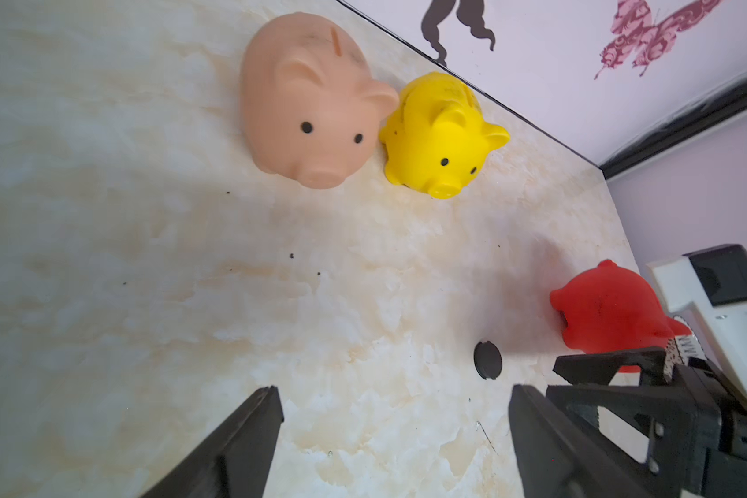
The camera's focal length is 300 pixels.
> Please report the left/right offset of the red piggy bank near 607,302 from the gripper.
Looks like 0.253 meters to the right.
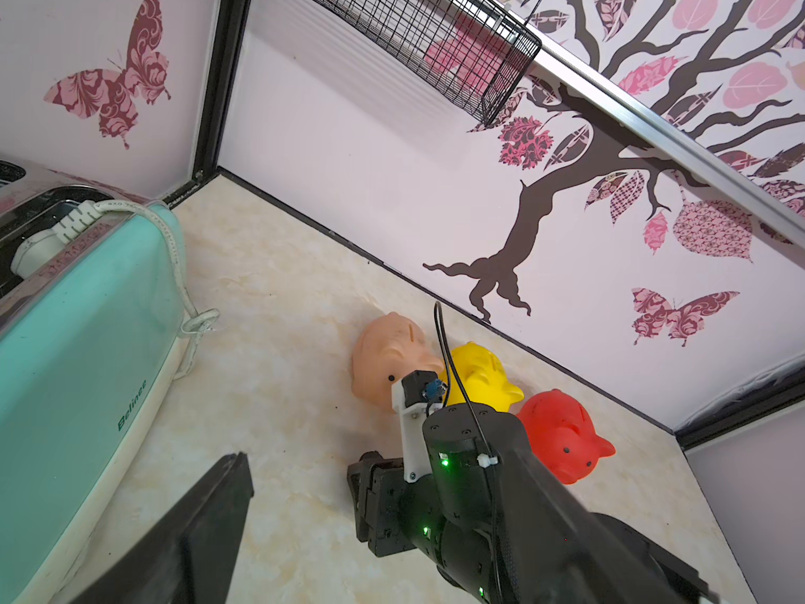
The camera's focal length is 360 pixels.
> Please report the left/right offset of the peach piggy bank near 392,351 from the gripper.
Looks like 0.024 meters to the right.
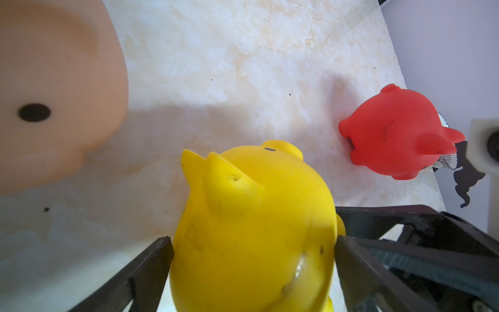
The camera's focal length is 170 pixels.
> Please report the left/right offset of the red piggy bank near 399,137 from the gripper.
Looks like 0.183 meters to the right.
